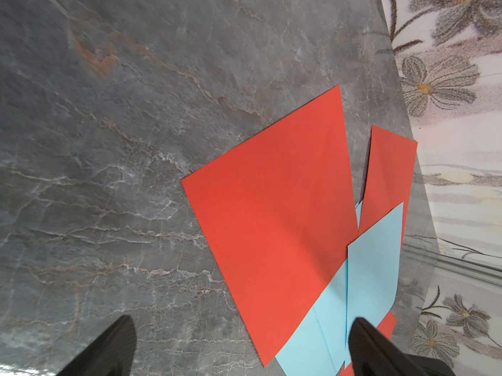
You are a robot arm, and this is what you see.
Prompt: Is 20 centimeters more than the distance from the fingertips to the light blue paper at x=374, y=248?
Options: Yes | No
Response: No

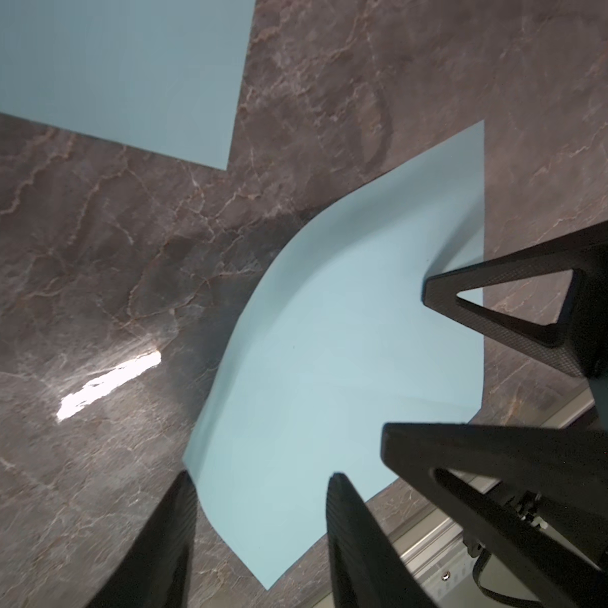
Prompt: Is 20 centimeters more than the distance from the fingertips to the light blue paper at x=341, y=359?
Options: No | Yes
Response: Yes

